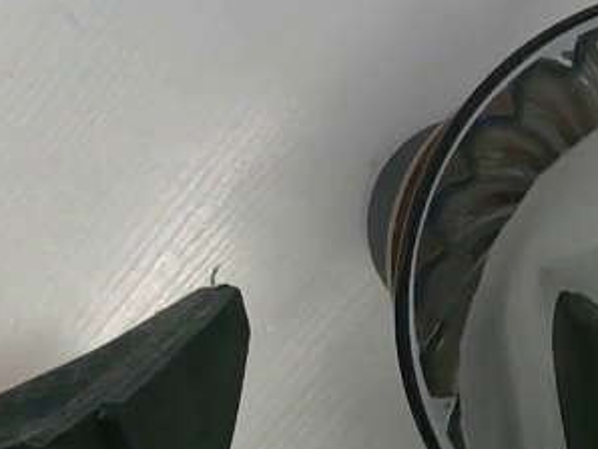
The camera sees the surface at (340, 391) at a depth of 0.331 m.
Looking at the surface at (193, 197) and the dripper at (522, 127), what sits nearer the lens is the dripper at (522, 127).
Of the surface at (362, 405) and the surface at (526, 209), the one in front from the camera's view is the surface at (526, 209).
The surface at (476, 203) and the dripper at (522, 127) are 0.016 m apart.
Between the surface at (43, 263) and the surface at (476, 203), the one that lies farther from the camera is the surface at (43, 263).
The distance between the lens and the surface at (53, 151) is 0.326 m.
